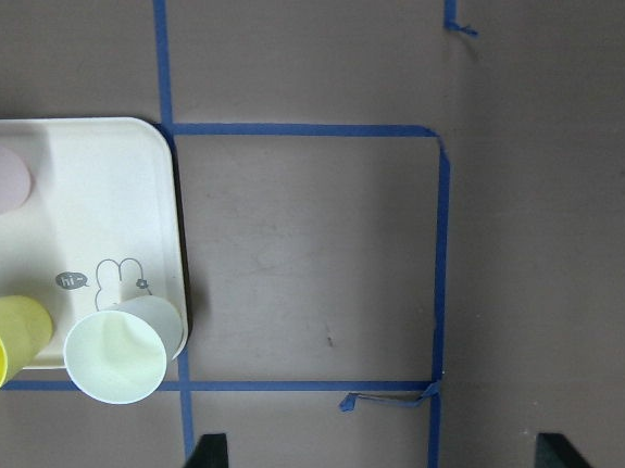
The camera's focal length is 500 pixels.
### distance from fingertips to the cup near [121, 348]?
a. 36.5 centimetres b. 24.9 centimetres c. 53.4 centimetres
a

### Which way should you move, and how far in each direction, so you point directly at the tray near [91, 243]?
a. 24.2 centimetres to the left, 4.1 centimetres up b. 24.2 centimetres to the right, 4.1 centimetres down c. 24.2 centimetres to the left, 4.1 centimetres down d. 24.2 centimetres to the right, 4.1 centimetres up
a

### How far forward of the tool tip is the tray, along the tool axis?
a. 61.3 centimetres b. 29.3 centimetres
b

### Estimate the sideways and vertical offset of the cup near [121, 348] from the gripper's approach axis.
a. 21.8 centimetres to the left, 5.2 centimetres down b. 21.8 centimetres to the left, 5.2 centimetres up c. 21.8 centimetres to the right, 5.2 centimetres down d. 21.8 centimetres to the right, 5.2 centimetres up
a

